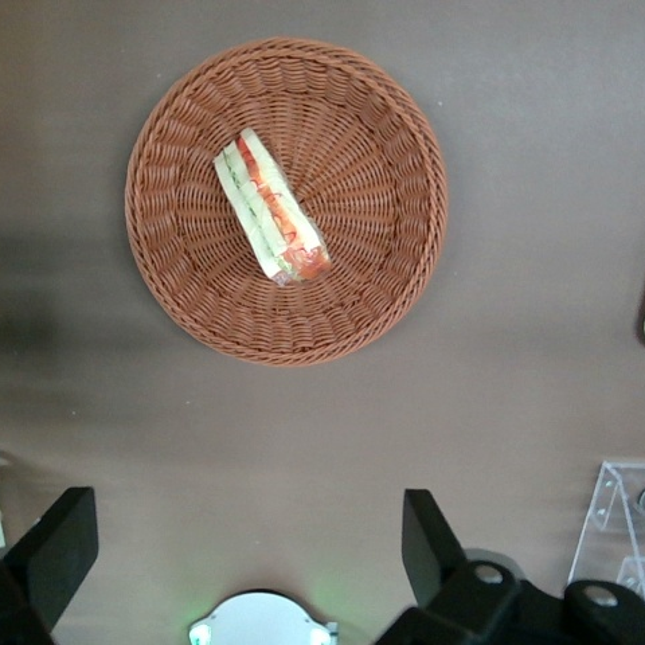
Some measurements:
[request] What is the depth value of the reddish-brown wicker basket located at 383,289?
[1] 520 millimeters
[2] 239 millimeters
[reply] [1]
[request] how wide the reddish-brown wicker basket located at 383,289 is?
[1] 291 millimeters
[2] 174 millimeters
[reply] [1]
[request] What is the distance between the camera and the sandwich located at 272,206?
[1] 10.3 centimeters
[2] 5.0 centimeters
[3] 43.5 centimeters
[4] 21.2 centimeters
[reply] [3]
